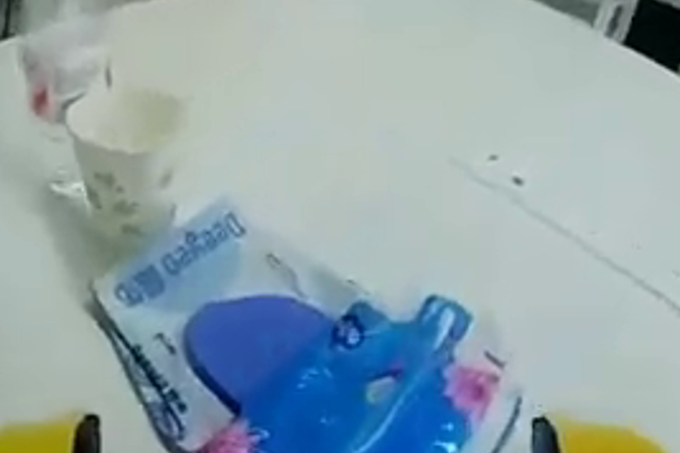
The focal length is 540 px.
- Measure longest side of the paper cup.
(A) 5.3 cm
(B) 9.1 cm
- B
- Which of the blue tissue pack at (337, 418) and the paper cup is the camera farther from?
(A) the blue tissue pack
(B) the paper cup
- B
